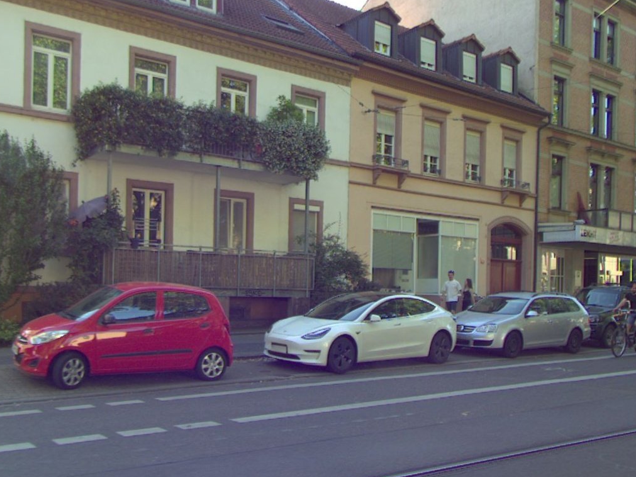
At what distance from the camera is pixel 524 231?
89.3 feet

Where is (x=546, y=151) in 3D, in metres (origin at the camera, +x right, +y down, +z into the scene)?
(9.58, -3.49, 28.42)

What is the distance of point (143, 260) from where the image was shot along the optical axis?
1441 centimetres

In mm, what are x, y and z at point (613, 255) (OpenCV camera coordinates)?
(15311, 971, 35127)

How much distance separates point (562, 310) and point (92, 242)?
39.0ft

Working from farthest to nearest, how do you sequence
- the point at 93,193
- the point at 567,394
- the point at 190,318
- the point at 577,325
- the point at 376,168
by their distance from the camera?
1. the point at 376,168
2. the point at 577,325
3. the point at 93,193
4. the point at 190,318
5. the point at 567,394

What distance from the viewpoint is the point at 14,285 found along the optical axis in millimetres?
13321

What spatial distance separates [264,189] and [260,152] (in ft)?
6.84

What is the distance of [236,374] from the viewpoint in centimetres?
1022

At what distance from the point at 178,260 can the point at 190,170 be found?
3.07 m

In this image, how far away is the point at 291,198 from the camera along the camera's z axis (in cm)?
1925

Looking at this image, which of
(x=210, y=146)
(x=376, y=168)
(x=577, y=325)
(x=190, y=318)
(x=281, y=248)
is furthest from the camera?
(x=376, y=168)

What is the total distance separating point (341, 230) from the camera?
2058 cm

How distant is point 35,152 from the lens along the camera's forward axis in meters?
12.8

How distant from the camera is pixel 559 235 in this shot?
26.6 m

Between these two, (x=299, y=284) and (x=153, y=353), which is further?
(x=299, y=284)

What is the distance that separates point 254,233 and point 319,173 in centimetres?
313

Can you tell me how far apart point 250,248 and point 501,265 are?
13.7 metres

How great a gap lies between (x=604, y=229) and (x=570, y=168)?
336 centimetres

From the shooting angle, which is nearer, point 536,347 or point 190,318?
point 190,318

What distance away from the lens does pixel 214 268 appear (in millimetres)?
15717

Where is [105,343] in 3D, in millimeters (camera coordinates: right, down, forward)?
(-3230, 1528, 9006)
